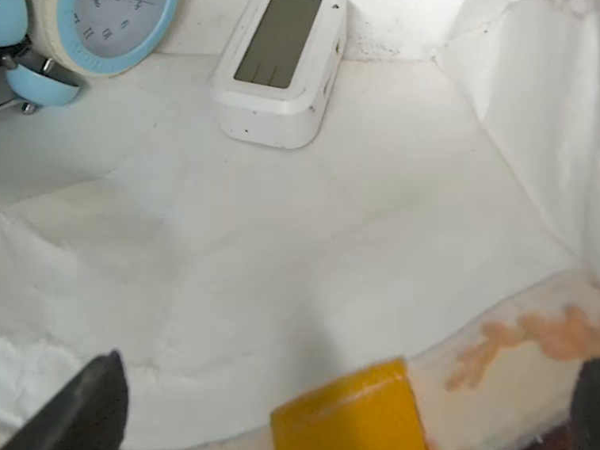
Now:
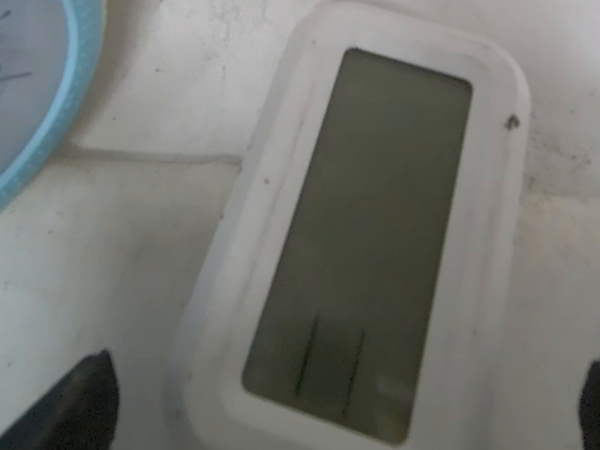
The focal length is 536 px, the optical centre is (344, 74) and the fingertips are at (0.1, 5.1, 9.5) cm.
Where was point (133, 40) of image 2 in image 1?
[187, 10]
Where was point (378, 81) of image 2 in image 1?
[286, 0]
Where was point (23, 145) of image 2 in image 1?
[151, 35]
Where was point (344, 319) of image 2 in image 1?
[269, 62]
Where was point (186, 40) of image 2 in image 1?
[210, 11]
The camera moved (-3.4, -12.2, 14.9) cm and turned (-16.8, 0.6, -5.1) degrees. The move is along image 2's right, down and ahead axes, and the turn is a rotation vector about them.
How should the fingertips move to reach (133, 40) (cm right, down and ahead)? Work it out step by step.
Same point in image 1: (187, 10)
Lens distortion: small
With the camera's turn undone = (187, 10) rotated by (16.8, -0.6, 5.1) degrees = (181, -177)
Disparity in y = -177 - 40 = -217 px
Pixels from centre = -177 - 74 = -251 px
Depth = (focal length × move down - pixels from centre × move ahead) / disparity = (536 × (-12.2) - (-251) × 14.9) / (-217) = (-6539.2 - (-3739.9)) / (-217) = -2799.3 / (-217) = 12.9 cm
Right of the camera = (x - centre x) × depth / focal length = (133 - 344) × 12.9 / 536 = -5.1 cm
Down from the camera = (y - centre y) × depth / focal length = (40 - 74) × 12.9 / 536 = -0.8 cm
Offset = (right, down, depth) - fingertips = (-5.1, -0.8, 12.9) - (0.1, 5.1, 9.5) = (-5.2, -5.9, 3.4) cm
Would closing now pinch that exact spot? no
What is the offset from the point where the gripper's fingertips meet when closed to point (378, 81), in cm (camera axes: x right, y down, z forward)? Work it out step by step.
Same point in image 1: (286, 0)
Lens distortion: small
With the camera's turn undone = (286, 0) rotated by (16.8, -0.6, 5.1) degrees = (290, -178)
Disparity in y = -178 - 81 = -259 px
Pixels from centre = -178 - 74 = -252 px
Depth = (focal length × move down - pixels from centre × move ahead) / disparity = (536 × (-12.2) - (-252) × 14.9) / (-259) = (-6539.2 - (-3754.8)) / (-259) = -2784.4 / (-259) = 10.8 cm
Right of the camera = (x - centre x) × depth / focal length = (378 - 344) × 10.8 / 536 = 0.7 cm
Down from the camera = (y - centre y) × depth / focal length = (81 - 74) × 10.8 / 536 = 0.1 cm
Offset = (right, down, depth) - fingertips = (0.7, 0.1, 10.8) - (0.1, 5.1, 9.5) = (0.6, -5.0, 1.3) cm
Would closing now pinch that exact spot? no
